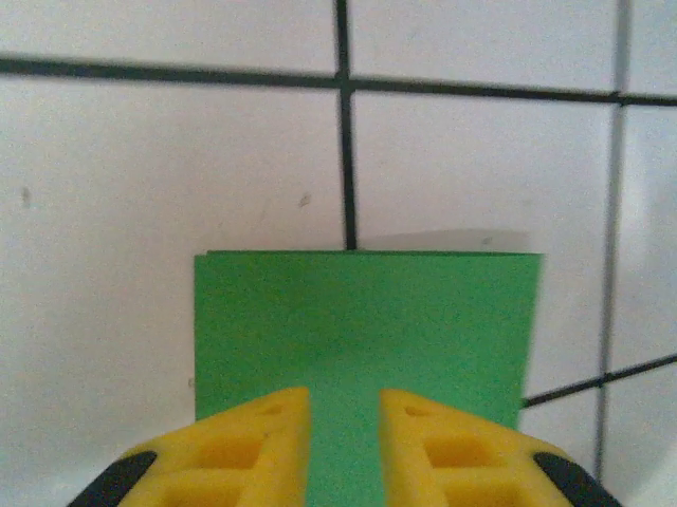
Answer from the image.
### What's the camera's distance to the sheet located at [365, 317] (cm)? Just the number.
11.3

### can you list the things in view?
a green sheet, white tiles with dark grout lines, and the gripper's two yellow fingers.

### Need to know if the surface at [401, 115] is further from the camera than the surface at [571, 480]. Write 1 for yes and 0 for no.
1

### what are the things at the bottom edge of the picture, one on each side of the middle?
they're the yellow fingers of the gripper.

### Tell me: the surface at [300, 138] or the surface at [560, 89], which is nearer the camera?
surface at [300, 138]

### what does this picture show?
a gripper with yellow fingers is over a plain green sheet that's lying against a white tiled surface with dark grout lines.

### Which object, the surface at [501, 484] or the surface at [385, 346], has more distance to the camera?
surface at [385, 346]

